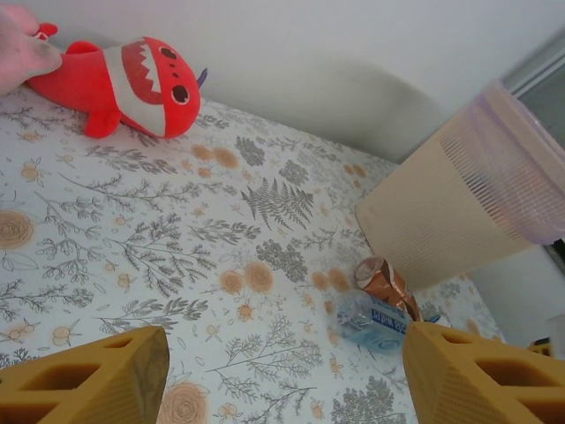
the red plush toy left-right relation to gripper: left
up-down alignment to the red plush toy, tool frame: up by 3.5 cm
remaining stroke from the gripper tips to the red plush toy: 34.2 cm
